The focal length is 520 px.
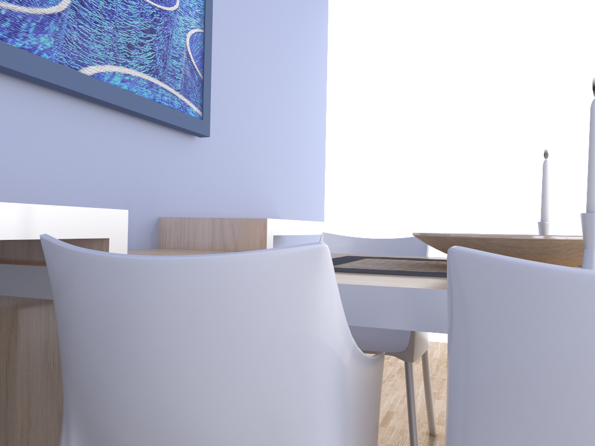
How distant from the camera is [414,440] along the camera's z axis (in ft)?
5.35

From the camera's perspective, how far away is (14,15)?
131cm

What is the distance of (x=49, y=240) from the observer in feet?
2.37

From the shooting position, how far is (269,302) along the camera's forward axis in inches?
23.8

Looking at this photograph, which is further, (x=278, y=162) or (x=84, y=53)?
(x=278, y=162)

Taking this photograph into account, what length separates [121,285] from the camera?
634 mm

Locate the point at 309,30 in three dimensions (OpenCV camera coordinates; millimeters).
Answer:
(89, -1369, 3663)

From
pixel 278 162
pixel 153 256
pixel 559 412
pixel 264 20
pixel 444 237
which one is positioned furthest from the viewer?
pixel 278 162

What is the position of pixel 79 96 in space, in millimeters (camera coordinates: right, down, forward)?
(-660, -383, 1564)

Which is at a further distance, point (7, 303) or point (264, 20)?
point (264, 20)

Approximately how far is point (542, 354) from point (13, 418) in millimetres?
1143

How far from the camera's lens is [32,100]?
144 centimetres

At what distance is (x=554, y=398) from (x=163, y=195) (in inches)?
68.7

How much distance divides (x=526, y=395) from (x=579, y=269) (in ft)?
0.46

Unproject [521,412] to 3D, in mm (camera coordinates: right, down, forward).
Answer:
(227, 191, 522)

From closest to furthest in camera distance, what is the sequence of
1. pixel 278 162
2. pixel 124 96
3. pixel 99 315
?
pixel 99 315 < pixel 124 96 < pixel 278 162

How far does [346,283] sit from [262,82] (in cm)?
227

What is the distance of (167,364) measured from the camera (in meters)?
0.63

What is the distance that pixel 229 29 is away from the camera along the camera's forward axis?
8.30 feet

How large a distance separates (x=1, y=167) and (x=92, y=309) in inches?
35.3

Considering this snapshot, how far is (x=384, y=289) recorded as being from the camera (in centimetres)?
82

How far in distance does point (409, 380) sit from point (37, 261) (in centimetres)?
115
